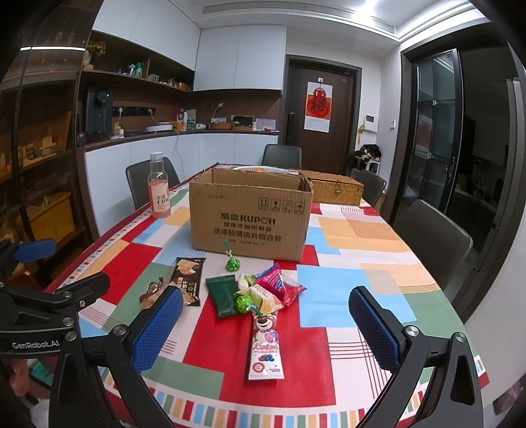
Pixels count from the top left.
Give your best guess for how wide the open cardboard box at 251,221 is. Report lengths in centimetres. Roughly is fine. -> 23 cm
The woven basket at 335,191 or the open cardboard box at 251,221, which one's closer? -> The open cardboard box
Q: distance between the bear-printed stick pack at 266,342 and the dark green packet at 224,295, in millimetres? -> 110 mm
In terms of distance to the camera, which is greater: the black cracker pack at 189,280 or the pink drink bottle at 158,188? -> The pink drink bottle
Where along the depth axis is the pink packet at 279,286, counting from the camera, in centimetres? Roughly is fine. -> 31 cm
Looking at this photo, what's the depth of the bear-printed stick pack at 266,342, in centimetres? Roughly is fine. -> 23 cm
